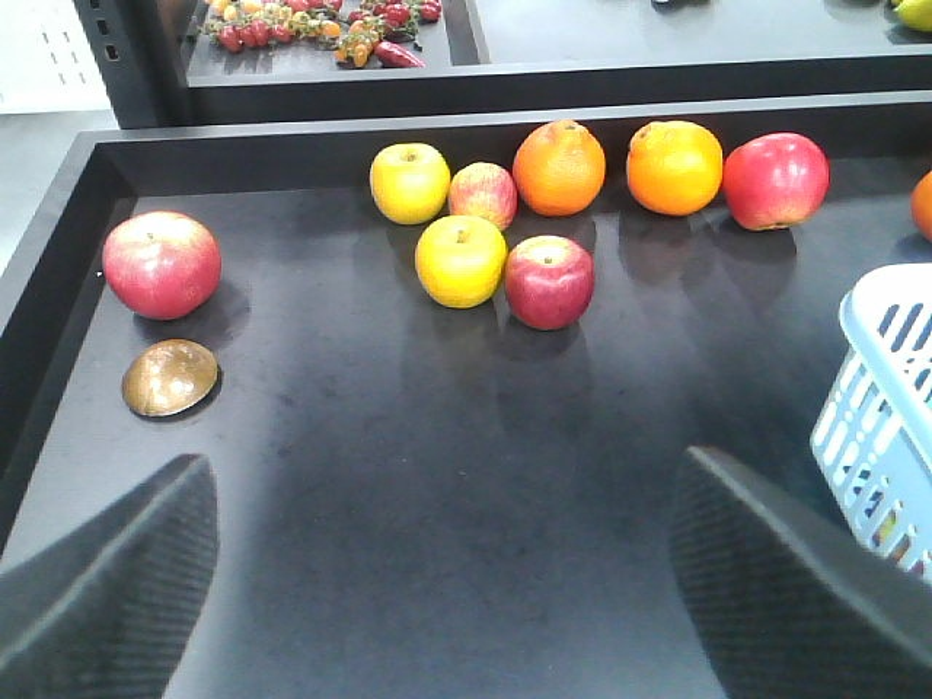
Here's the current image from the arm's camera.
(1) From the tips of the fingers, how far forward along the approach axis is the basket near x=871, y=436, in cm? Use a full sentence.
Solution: The basket near x=871, y=436 lies ahead of the gripper tips, along the gripper axis, by 27.5 cm.
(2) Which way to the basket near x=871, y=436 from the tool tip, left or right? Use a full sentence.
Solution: Compared with the jaws, the basket near x=871, y=436 is off to the right.
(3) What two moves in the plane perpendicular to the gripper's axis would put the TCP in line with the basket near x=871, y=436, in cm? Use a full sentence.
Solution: In gripper coordinates, pointing the fingers straight at the basket near x=871, y=436 calls for a shift of 25.8 cm to the right and 15.6 cm down.
